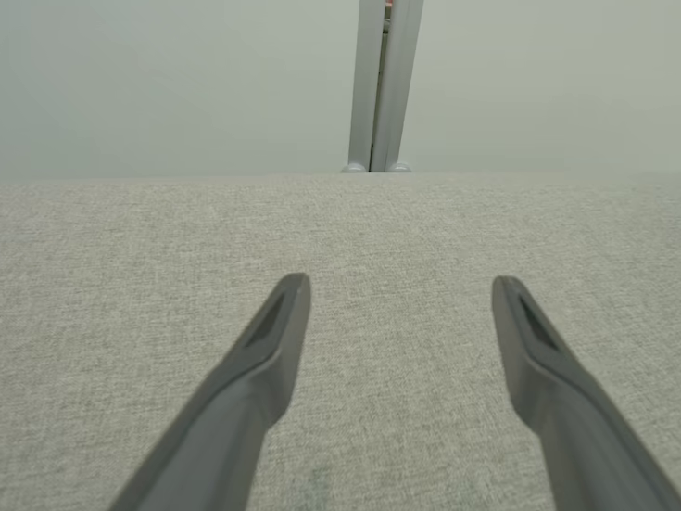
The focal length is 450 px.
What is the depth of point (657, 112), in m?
0.737
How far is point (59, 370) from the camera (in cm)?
16.2
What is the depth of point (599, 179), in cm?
40.1
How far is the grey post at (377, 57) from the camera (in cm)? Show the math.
True span ≈ 7.7 cm
Edges: (355, 56), (413, 61)
Span in pixels = sqrt((413 - 355)^2 + (61 - 56)^2) = 58 px
Depth = focal length * true span / span in pixels = 450 * 7.7 / 58 = 59.7 cm
